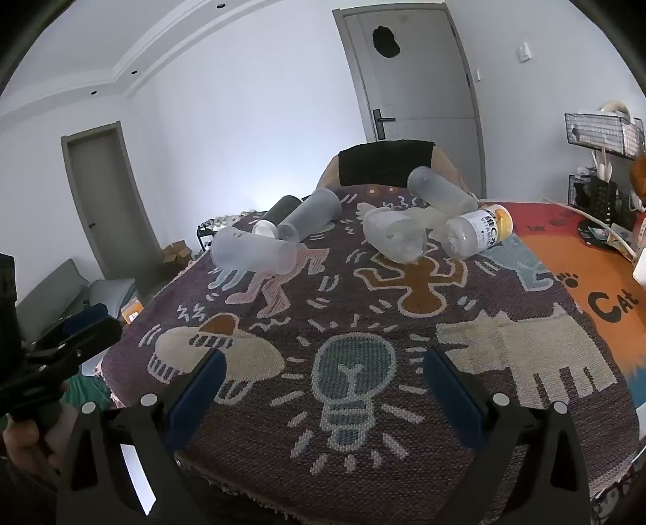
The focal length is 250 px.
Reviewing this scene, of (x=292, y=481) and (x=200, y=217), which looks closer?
(x=292, y=481)

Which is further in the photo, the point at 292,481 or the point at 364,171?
the point at 364,171

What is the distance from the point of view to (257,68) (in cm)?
142.4

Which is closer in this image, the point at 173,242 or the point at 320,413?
the point at 320,413

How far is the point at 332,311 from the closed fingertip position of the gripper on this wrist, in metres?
0.173

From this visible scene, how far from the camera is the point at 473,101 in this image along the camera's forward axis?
4.010 feet

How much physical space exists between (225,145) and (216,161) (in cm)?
18.1

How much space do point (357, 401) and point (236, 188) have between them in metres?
2.245

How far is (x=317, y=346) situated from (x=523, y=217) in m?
0.549

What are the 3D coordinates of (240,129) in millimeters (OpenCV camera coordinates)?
(-694, -1241, 1754)

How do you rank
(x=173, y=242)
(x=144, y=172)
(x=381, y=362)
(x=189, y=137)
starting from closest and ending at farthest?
(x=381, y=362) → (x=189, y=137) → (x=144, y=172) → (x=173, y=242)

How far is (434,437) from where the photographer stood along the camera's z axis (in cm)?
14.2

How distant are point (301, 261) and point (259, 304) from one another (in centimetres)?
12.7

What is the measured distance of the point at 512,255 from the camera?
0.994 ft

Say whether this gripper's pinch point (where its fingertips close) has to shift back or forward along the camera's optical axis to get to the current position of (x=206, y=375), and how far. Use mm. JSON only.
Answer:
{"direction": "back", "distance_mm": 46}

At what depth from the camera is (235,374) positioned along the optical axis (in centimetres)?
24.2

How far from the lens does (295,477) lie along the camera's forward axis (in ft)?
0.457

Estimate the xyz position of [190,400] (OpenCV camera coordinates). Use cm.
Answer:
(-4.5, 4.3, 6.9)

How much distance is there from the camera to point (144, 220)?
7.385ft

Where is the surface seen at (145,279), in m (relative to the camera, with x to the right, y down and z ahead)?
(-2.005, 0.036, 2.295)

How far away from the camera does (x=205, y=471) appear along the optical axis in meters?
0.147

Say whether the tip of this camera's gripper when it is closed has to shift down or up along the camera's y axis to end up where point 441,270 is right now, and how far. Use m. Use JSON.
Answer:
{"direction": "up", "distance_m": 0.044}

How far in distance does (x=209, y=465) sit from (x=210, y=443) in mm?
23

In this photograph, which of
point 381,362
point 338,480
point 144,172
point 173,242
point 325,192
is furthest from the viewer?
point 173,242

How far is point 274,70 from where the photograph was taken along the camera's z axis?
1.426 meters

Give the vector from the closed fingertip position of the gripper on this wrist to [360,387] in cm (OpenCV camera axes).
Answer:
(3.2, 6.1, 7.2)

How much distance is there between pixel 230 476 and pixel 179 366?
0.553 feet
